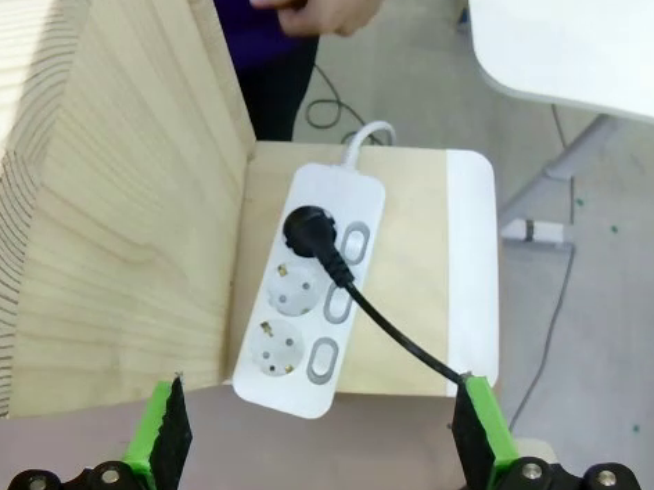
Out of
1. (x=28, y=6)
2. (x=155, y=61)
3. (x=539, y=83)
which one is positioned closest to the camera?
(x=28, y=6)

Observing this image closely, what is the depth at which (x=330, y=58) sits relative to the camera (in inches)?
58.09

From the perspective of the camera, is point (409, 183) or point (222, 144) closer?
point (222, 144)

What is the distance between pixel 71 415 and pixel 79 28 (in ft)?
1.29

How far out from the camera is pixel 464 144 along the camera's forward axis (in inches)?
55.21

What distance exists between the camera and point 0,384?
3.94 inches

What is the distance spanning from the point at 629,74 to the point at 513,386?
0.96 m

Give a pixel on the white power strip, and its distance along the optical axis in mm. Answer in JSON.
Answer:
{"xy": [311, 291], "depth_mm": 337}

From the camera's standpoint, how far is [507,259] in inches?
52.64

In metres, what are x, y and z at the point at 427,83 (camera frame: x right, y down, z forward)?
(0.308, -0.492, 1.457)

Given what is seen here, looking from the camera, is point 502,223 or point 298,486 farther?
point 502,223

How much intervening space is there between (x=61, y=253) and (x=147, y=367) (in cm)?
9.7

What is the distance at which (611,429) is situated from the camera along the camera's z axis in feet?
3.98

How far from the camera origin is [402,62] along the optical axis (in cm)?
147.6

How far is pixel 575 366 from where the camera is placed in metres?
1.26

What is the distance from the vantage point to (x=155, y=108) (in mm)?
191

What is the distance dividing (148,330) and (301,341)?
13.7 cm

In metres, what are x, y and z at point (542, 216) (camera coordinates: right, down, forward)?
(0.628, -0.084, 1.370)
